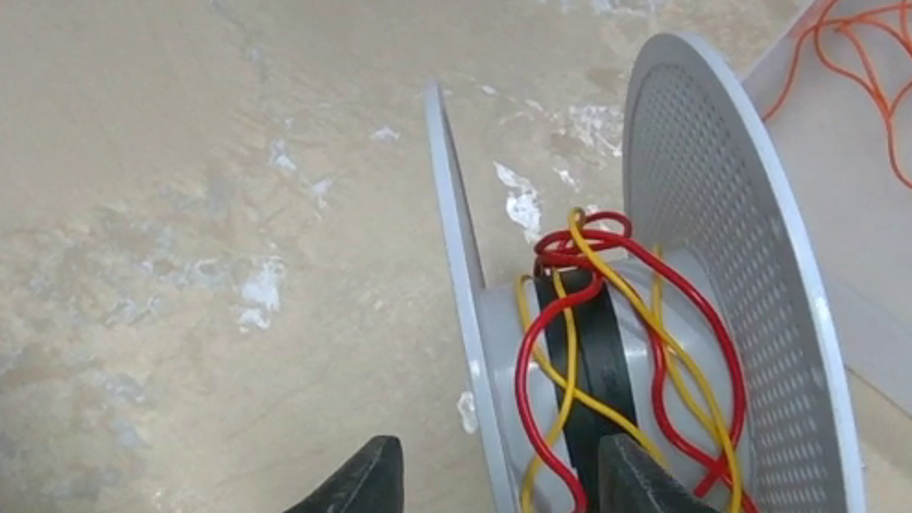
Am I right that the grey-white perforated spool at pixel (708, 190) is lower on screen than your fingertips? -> no
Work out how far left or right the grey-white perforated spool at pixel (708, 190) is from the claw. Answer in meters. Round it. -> 0.05 meters right
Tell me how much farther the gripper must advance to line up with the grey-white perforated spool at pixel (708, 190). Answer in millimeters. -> roughly 76 millimeters
